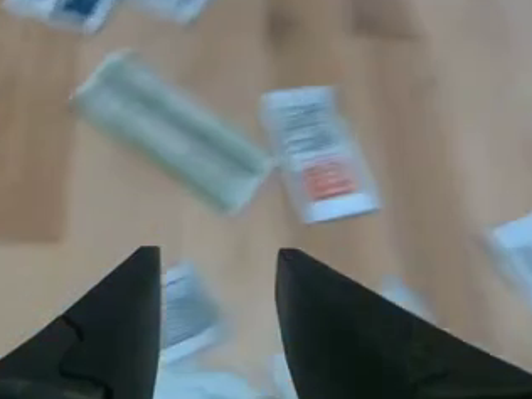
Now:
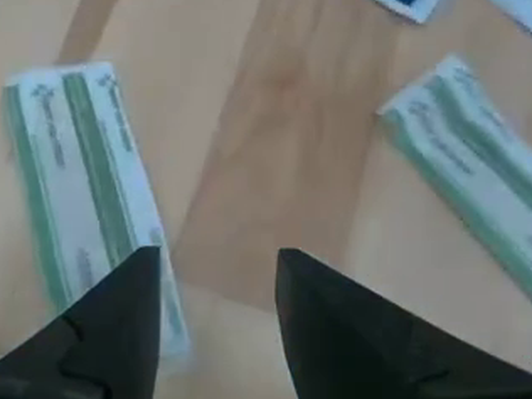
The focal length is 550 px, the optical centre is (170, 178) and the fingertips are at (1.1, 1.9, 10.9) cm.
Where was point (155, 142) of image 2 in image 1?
out of view
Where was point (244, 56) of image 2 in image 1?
out of view
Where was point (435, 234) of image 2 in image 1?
[123, 169]
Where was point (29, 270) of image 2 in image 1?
out of view
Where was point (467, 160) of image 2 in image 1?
[139, 115]
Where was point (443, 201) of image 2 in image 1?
[125, 147]
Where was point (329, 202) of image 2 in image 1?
[48, 167]
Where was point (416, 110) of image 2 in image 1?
[100, 90]
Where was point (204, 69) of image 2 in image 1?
out of view
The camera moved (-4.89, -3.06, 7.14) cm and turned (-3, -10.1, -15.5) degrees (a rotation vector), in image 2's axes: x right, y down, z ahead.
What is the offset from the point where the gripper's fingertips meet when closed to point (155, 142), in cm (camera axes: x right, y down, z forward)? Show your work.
Match in image 1: out of view, so can't triangulate
Depth by eye ≈ 15.5 cm
Right of the camera = (x − centre x) × depth ÷ focal length = (155 − 170) × 15.5 ÷ 550 = -0.4 cm
Down from the camera = (y − centre y) × depth ÷ focal length = (142 − 178) × 15.5 ÷ 550 = -1.0 cm
From the fingertips = (right, down, depth) − fingertips = (-0.4, -1.0, 15.5) − (1.1, 1.9, 10.9) = (-1.5, -2.9, 4.6) cm
Would closing now pinch that exact spot? no
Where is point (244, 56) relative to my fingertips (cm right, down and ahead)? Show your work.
Match in image 1: out of view, so can't triangulate
Depth by eye ≈ 16.6 cm
Right of the camera = (x − centre x) × depth ÷ focal length = (244 − 170) × 16.6 ÷ 550 = 2.2 cm
Down from the camera = (y − centre y) × depth ÷ focal length = (56 − 178) × 16.6 ÷ 550 = -3.7 cm
From the fingertips = (right, down, depth) − fingertips = (2.2, -3.7, 16.6) − (1.1, 1.9, 10.9) = (1.1, -5.6, 5.7) cm
Would closing now pinch that exact spot? no
